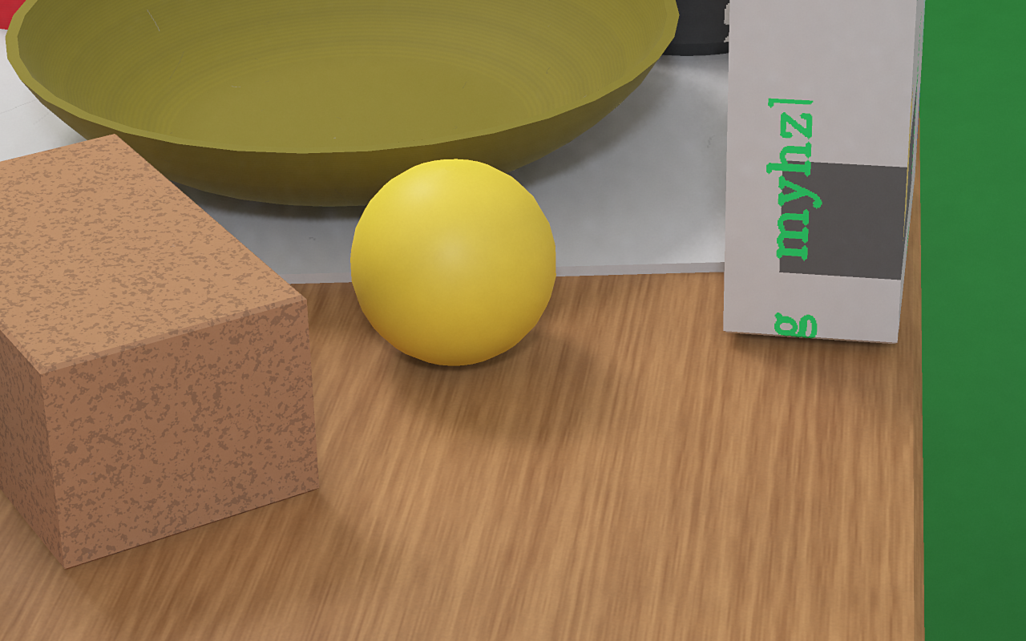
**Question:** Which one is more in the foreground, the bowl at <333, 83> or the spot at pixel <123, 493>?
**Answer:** The spot at pixel <123, 493> is in front.

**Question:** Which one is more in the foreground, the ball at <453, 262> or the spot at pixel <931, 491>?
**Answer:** The ball at <453, 262> is in front.

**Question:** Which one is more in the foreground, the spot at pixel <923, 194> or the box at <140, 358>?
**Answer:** The box at <140, 358> is in front.

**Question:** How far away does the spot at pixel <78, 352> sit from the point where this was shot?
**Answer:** Somewhere near 472 millimetres.

